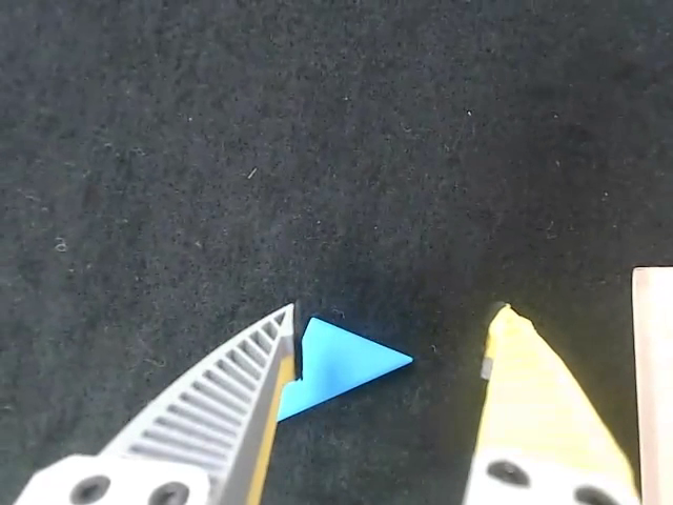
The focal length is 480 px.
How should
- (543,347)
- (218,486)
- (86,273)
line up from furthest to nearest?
(86,273) > (543,347) > (218,486)

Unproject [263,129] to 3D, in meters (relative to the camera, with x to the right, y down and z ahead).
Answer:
(-0.020, -0.038, 0.158)

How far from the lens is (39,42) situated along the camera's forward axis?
0.156 meters

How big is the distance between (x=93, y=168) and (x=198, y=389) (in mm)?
93

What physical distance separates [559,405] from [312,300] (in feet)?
0.265

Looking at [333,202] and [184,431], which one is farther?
[333,202]

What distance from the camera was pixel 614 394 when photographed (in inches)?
6.27

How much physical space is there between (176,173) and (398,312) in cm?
8.5

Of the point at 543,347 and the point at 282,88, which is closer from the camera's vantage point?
the point at 543,347

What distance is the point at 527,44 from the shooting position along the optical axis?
0.166 metres

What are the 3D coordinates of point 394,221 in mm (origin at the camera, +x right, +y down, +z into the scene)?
(23, -8, 158)

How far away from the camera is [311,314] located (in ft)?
0.507

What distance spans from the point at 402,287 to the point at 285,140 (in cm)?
6.2

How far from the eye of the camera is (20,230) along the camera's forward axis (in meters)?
0.151

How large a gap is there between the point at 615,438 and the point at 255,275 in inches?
5.13

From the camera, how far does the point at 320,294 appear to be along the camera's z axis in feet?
0.509

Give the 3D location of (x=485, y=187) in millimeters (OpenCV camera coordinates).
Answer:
(54, -20, 161)

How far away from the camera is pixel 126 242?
0.500 feet

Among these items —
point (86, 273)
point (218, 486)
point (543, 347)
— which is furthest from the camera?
point (86, 273)

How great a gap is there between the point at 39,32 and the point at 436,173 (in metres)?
0.138

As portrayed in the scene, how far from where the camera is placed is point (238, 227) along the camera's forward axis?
15.5 centimetres

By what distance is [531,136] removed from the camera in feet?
0.538

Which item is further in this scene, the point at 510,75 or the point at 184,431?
the point at 510,75
